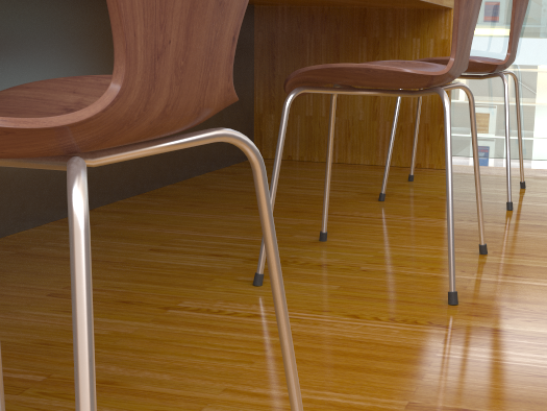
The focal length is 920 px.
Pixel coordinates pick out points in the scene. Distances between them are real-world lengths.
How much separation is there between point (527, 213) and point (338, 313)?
3.56ft

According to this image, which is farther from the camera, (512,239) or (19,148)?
(512,239)

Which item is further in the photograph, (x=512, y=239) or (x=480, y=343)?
(x=512, y=239)

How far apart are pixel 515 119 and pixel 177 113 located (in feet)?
9.02

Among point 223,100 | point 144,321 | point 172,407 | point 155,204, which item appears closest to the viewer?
point 223,100

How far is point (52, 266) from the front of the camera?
1833 mm

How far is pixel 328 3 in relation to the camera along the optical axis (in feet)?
10.0

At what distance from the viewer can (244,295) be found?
1.63 m

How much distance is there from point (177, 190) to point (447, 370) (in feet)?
5.24

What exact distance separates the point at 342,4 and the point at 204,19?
2487 millimetres

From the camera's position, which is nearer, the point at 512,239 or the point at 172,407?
the point at 172,407

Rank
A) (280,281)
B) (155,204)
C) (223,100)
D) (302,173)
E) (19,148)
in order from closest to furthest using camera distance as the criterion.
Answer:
(19,148) < (223,100) < (280,281) < (155,204) < (302,173)

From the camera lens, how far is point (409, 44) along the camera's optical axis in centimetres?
321

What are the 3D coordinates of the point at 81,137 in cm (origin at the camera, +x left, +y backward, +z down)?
(12, -61, -4)

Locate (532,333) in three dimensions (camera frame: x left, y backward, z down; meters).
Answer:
(-0.41, -1.41, 0.20)

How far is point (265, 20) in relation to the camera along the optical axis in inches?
133

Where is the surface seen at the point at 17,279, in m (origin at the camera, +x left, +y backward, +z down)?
(0.47, -1.74, 0.14)

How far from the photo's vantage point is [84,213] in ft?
1.86

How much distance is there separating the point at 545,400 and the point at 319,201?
1466 mm

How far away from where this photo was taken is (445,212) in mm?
2434

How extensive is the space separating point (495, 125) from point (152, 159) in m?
1.29

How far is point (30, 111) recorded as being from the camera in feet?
2.84

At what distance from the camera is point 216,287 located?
1682 millimetres
